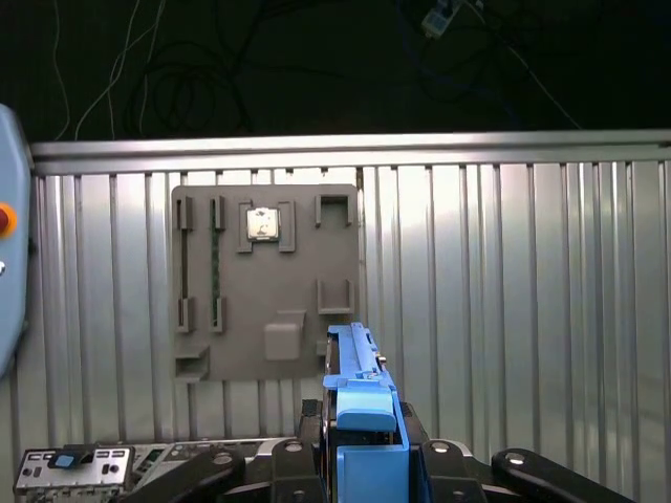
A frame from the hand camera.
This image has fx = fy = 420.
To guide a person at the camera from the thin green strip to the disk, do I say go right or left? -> right
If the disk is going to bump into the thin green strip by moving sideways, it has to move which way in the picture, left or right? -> left
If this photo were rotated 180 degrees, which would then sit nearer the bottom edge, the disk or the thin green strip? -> the thin green strip
